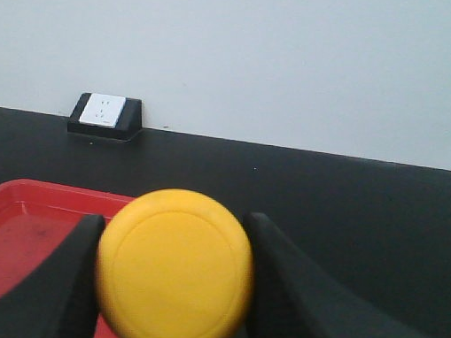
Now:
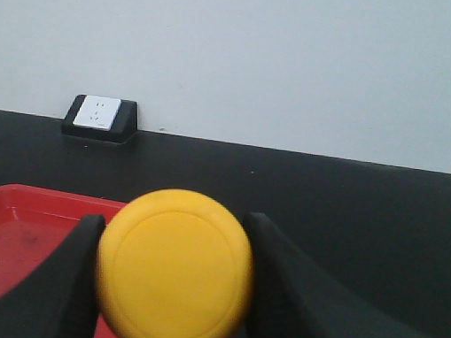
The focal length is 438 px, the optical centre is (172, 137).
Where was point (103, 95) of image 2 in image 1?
[108, 93]
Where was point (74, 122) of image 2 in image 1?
[80, 120]
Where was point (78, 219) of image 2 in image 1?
[83, 215]
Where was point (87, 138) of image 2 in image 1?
[92, 135]
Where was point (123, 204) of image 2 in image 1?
[127, 201]
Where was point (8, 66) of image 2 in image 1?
[14, 65]
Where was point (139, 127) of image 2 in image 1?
[144, 125]
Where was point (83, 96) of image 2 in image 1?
[89, 94]
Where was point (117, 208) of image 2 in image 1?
[122, 204]
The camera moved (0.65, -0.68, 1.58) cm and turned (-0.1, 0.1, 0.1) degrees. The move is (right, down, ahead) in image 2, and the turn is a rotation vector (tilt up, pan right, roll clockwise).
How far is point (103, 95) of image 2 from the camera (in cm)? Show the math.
In image 1: (108, 93)
Lens distortion: small
Without the rotation = (108, 93) rotated by (0.1, -0.1, -0.1) degrees = (107, 92)
Shift in x = 107 - 103 = 4 px, too small to triangulate
Depth by eye ≈ 101.4 cm
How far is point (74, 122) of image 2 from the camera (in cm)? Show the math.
In image 1: (80, 120)
Lens distortion: small
Without the rotation = (80, 120) rotated by (0.1, -0.1, -0.1) degrees = (79, 119)
Shift in x = 79 - 74 = 5 px, too small to triangulate
Depth by eye ≈ 95.9 cm
